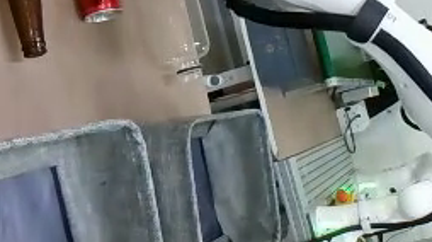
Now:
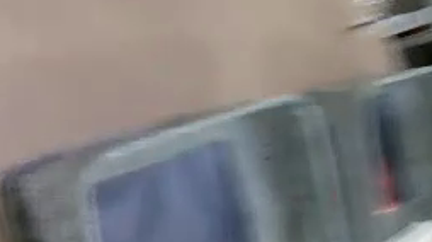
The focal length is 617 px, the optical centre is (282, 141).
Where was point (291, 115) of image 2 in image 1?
[128, 139]
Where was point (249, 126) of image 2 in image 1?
[85, 151]
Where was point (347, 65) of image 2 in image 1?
[167, 109]
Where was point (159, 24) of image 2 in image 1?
[5, 51]
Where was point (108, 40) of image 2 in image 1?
out of view
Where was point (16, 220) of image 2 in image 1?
out of view
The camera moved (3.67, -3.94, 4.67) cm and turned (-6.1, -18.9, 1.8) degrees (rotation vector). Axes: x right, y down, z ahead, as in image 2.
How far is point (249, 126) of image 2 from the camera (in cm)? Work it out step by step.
Same point in image 1: (85, 151)
Lens distortion: too large to triangulate
Depth by eye ≈ 61.3 cm
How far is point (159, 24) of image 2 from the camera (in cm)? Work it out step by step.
Same point in image 1: (5, 51)
Lens distortion: too large to triangulate
Depth by eye ≈ 60.4 cm
